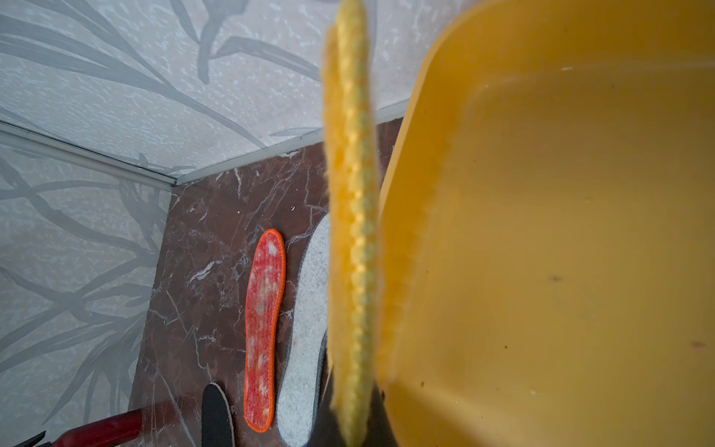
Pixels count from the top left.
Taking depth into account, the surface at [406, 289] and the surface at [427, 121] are 14 cm apart.
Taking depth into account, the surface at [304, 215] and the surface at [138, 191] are 56 cm apart.
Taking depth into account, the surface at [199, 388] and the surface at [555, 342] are 49 cm apart.
